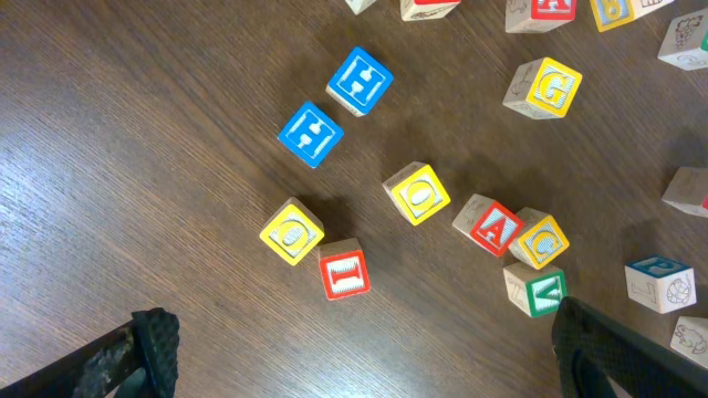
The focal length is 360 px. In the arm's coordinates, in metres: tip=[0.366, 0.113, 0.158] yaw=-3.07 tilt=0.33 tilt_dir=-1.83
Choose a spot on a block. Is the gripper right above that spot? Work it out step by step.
Block: at (293, 231)
Going straight down, the gripper lands at: (326, 213)
Offset right in the picture ~ -0.023 m
Offset up in the picture ~ -0.006 m
Picture right, in the arm's axes = (cos(yaw), sin(yaw)) = (cos(-3.07), sin(-3.07)) = (-0.997, -0.072)
Picture up, in the arm's axes = (-sin(yaw), cos(yaw)) = (0.072, -0.997)
Move = offset right * picture right + offset up * picture up = -0.023 * (-0.997, -0.072) + (-0.006) * (0.072, -0.997) = (0.022, 0.008) m
Target = tip + move = (0.366, 0.113) + (0.022, 0.008) = (0.388, 0.121) m
Length of the move = sqrt(0.022**2 + 0.008**2) = 0.023 m
Lined up (within 0.02 m)? 0.023 >= 0.02, so no
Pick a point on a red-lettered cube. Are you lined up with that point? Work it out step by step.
Red-lettered cube: at (485, 220)
Going straight down, the gripper lands at: (326, 213)
Offset right in the picture ~ 0.105 m
Offset up in the picture ~ -0.001 m
Picture right, in the arm's axes = (cos(yaw), sin(yaw)) = (cos(-3.07), sin(-3.07)) = (-0.997, -0.072)
Picture up, in the arm's axes = (-sin(yaw), cos(yaw)) = (0.072, -0.997)
Move = offset right * picture right + offset up * picture up = 0.105 * (-0.997, -0.072) + (-0.001) * (0.072, -0.997) = (-0.105, -0.007) m
Target = tip + move = (0.366, 0.113) + (-0.105, -0.007) = (0.261, 0.106) m
Length of the move = sqrt((-0.105)**2 + (-0.007)**2) = 0.105 m
Lined up (within 0.02 m)? 0.105 >= 0.02, so no
